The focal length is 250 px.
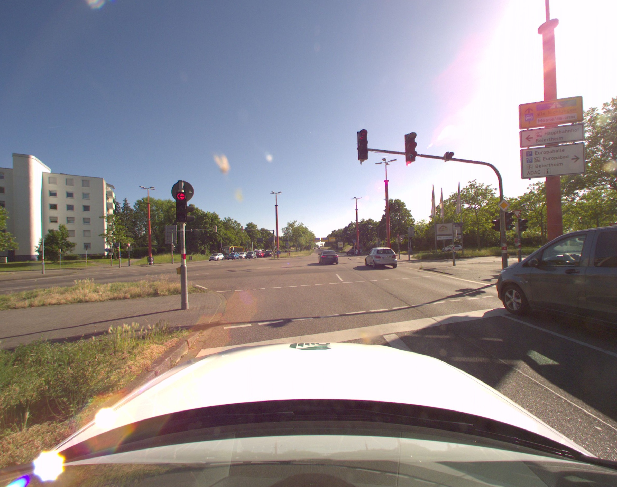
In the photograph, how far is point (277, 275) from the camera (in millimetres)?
15079

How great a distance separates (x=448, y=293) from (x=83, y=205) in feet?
238

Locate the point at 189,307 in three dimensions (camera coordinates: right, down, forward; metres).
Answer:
(-3.30, 1.77, 6.85)

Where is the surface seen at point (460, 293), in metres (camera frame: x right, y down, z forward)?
(5.13, 1.66, 8.43)

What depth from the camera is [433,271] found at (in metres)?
16.0

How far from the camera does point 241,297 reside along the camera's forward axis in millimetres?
8420

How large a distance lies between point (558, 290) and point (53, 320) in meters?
11.0

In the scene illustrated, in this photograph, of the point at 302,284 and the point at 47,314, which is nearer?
the point at 47,314

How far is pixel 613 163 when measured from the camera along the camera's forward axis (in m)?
22.0

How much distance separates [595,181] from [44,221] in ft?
281

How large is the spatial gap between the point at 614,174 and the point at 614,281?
28.4 metres

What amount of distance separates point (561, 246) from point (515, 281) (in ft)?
3.76

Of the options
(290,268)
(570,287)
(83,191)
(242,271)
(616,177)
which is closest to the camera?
(570,287)

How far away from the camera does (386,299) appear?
761cm

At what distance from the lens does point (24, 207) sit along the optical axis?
47401 millimetres

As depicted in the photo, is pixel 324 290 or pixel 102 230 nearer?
pixel 324 290

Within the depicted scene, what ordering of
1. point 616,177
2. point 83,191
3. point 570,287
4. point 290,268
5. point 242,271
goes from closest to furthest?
point 570,287 < point 242,271 < point 290,268 < point 616,177 < point 83,191

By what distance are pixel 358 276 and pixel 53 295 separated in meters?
12.8

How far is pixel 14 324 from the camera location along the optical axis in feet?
19.1

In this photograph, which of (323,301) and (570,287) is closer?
(570,287)

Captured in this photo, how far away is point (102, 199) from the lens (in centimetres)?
5694

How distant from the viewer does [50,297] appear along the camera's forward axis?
837 centimetres

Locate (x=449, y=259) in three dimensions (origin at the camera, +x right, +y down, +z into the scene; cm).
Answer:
(1643, 185, 2913)
